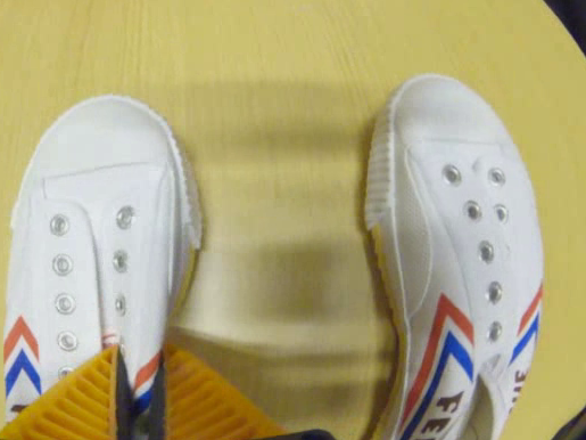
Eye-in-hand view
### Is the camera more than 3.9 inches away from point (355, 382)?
Yep

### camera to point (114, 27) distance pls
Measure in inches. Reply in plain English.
Estimated at 7.9 inches.

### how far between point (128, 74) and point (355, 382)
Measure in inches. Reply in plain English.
Estimated: 9.3 inches.

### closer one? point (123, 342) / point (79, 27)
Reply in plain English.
Point (123, 342) is closer to the camera.

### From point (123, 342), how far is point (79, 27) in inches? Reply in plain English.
Around 9.7 inches.

